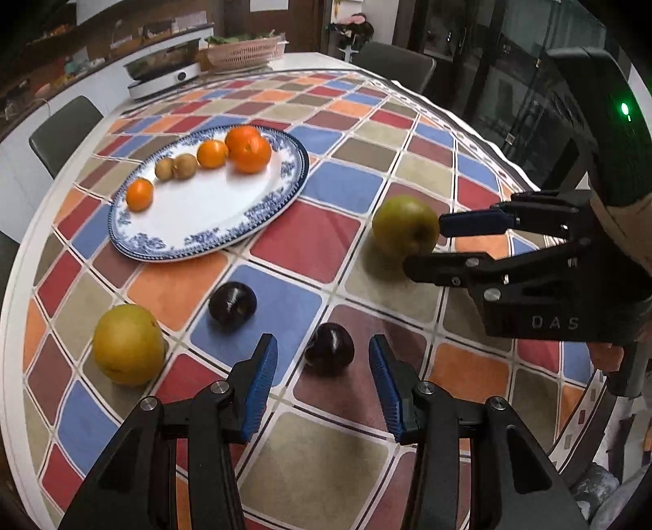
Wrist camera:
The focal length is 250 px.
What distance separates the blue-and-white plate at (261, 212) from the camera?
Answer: Around 18.9cm
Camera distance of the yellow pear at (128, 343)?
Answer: Around 10.0cm
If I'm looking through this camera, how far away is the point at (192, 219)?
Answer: Around 19.3cm
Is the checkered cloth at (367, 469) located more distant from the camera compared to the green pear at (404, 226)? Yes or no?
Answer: No
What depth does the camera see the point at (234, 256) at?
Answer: Around 18.0cm
